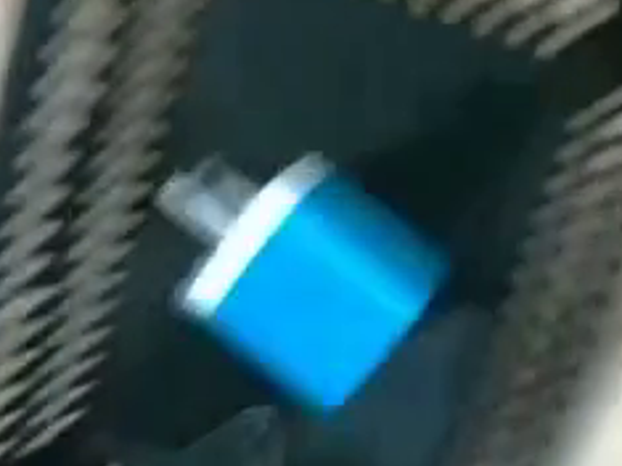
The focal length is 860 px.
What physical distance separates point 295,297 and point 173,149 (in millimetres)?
46

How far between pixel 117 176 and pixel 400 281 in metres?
0.069

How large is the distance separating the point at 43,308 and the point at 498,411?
0.341ft

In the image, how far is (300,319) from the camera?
0.569ft

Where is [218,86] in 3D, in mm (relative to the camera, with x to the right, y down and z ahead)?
(-19, -32, 191)

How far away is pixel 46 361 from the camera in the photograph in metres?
0.196

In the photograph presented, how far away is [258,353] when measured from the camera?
0.178 meters

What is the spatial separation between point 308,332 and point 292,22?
0.218ft

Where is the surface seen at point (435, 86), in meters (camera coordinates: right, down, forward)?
(0.027, -0.031, 0.184)

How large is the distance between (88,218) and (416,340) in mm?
77

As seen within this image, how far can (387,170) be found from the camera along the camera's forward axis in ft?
0.619

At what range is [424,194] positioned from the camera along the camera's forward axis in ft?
0.616

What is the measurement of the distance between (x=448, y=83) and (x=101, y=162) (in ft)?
0.254

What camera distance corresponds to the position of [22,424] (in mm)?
196

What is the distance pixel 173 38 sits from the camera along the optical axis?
191 millimetres

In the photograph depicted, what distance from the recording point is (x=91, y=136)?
19.5cm

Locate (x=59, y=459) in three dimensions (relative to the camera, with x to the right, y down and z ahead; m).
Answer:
(-0.056, 0.051, 0.198)

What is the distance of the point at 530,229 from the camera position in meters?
0.185
